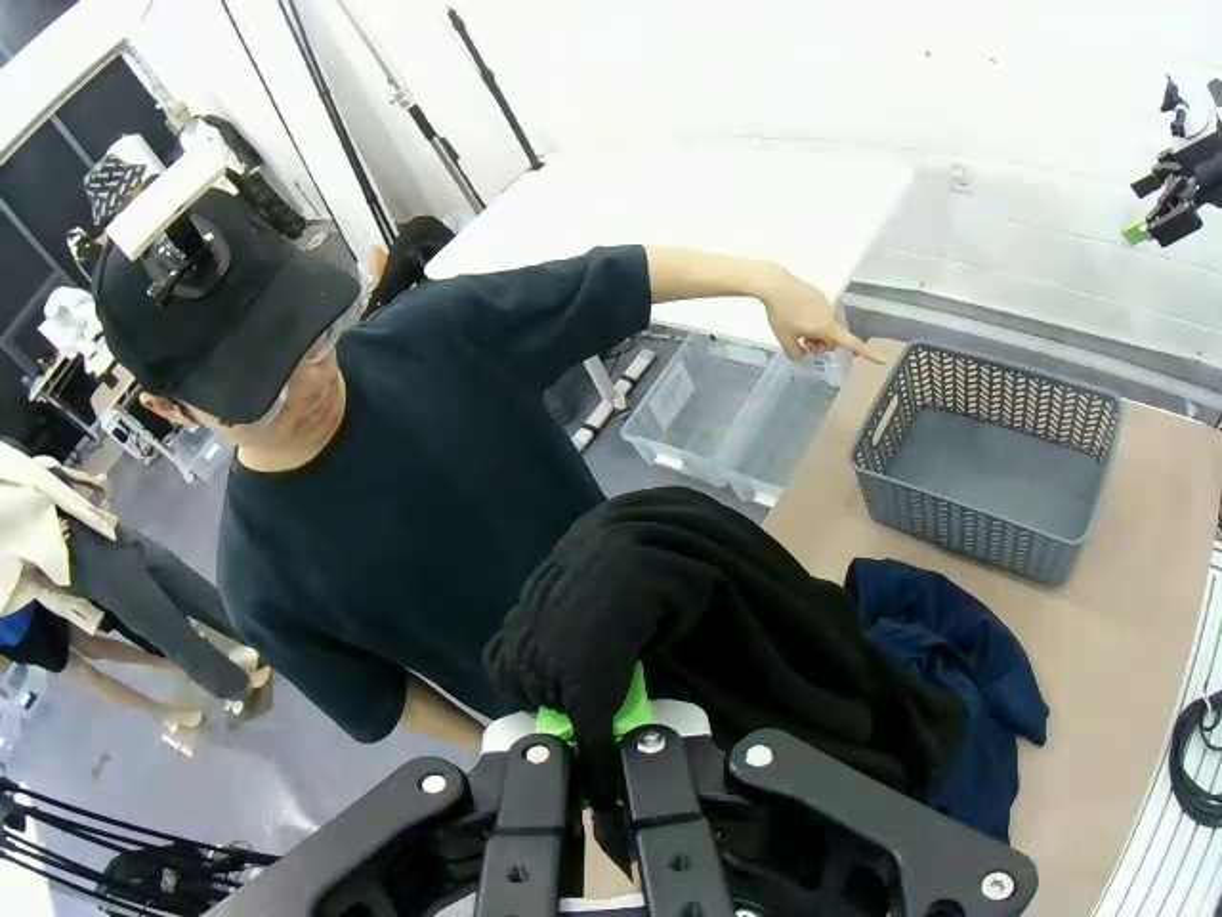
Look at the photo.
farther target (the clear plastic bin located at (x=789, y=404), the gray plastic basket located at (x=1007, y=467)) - the clear plastic bin
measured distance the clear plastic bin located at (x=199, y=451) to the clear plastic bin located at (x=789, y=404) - 3.374 metres
